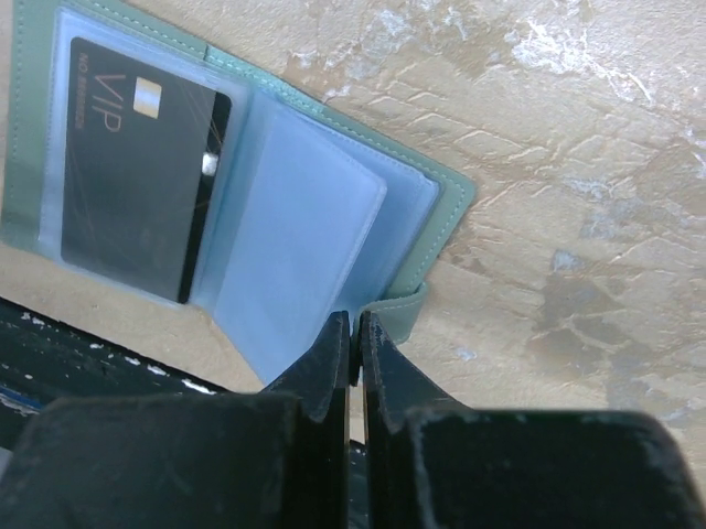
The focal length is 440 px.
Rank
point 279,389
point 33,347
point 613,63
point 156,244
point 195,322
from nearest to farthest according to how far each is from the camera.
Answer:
point 279,389
point 613,63
point 156,244
point 195,322
point 33,347

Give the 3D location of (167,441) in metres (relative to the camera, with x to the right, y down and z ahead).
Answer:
(-0.014, 0.012, 0.032)

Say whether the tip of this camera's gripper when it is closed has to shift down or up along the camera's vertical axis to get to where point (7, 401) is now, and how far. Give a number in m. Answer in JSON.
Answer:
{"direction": "down", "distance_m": 0.056}

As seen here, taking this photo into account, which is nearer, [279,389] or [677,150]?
[279,389]

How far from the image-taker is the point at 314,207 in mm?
143

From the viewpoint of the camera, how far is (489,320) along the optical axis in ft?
0.56

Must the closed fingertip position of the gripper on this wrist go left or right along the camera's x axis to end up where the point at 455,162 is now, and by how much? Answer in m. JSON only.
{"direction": "right", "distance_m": 0.033}

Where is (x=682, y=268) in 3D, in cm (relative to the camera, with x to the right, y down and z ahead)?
(11.0, -0.1, 14.6)

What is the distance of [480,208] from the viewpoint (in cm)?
15.2

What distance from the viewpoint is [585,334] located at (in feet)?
0.54

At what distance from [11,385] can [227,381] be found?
0.14 metres

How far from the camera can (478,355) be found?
178 millimetres

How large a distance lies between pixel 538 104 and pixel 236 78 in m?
0.10

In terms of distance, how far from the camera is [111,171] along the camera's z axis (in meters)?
0.16

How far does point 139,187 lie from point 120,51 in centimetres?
4.6

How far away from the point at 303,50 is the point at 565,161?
9.3 centimetres

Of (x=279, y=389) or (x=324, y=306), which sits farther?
(x=324, y=306)

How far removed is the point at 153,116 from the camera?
147 mm

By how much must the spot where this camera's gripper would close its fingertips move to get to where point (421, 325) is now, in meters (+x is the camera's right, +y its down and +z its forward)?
(0.026, 0.004, 0.028)

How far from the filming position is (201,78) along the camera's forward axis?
143mm

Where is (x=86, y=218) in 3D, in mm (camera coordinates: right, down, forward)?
(-110, -21, 172)

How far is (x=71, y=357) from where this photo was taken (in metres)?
0.23

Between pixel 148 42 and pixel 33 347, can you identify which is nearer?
pixel 148 42

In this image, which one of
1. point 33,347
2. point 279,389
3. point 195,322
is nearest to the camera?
point 279,389

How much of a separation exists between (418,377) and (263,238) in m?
0.09

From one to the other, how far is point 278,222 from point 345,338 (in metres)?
0.06

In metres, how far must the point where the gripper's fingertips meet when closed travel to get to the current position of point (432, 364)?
0.05
